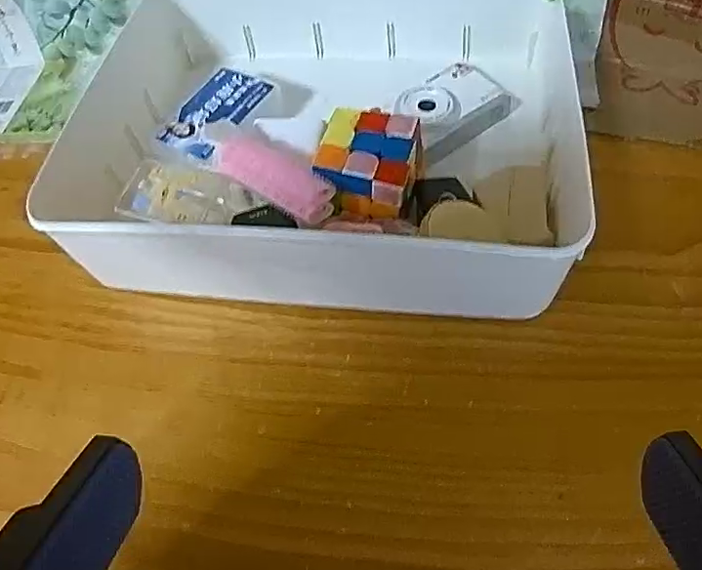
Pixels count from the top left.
Estimate how far from the lens the spot at (45, 225) is. Use millimetres. A rough figure will do. Use a full sentence.
Measured from the camera, the spot at (45, 225) is 306 mm away.

what's the real distance the spot at (560, 169) to the spot at (45, 225)
Use millimetres. A rough figure will do. Use a full sentence.
Between the spot at (560, 169) and the spot at (45, 225), the distance is 300 mm.

What is the Euclidean distance between the spot at (459, 416) and the spot at (473, 290)? Use millimetres. A rough figure will do. Use a full sentence.
distance from the spot at (459, 416) to the spot at (473, 290) is roughly 69 mm

Distance of the spot at (587, 402) relative to the spot at (471, 504)? Use millimetres. A rough figure will do. Use a full sentence.
In the real scene, the spot at (471, 504) and the spot at (587, 402) are separated by 85 mm, point to point.

In terms of depth, which comes first from the camera: the spot at (560, 169) or the spot at (471, 504)? Use a full sentence.
Of the spot at (560, 169) and the spot at (471, 504), the shallower in depth is the spot at (471, 504).

What depth does the camera see the spot at (319, 200) at? Use millimetres. A rough figure will do. Tell me briefly.
The spot at (319, 200) sits 329 mm from the camera.

